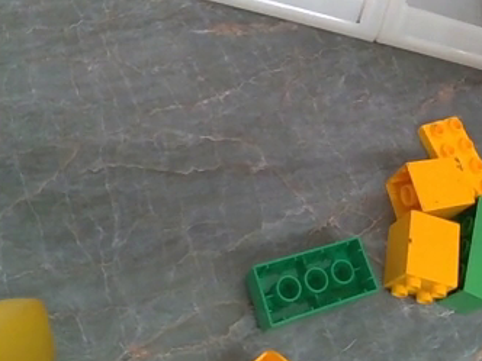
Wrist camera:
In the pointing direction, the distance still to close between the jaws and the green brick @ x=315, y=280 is 7 inches.
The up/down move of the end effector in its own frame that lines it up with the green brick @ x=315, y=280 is 6 inches down.
